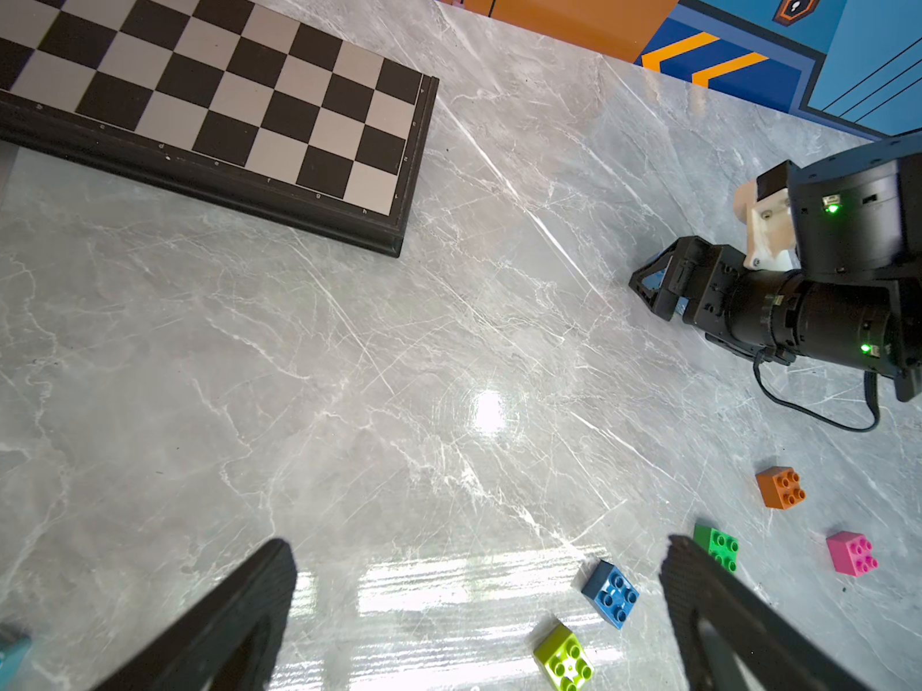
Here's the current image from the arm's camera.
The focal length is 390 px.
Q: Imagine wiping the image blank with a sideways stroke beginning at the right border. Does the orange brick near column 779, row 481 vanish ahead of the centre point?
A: yes
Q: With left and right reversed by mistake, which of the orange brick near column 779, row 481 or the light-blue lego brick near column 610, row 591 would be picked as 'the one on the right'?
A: the light-blue lego brick
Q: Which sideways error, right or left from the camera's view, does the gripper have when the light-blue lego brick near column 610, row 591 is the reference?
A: left
